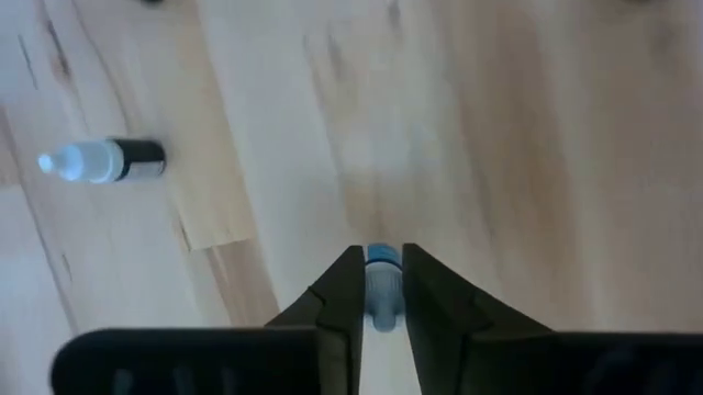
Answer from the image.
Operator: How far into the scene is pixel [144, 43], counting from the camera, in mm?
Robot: 162 mm.
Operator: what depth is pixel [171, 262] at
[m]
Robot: 0.175 m.
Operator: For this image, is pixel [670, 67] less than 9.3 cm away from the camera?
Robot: No.
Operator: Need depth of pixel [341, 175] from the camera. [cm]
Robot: 15.0 cm.
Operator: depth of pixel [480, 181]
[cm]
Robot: 13.8 cm.
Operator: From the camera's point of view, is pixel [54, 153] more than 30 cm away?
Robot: No.
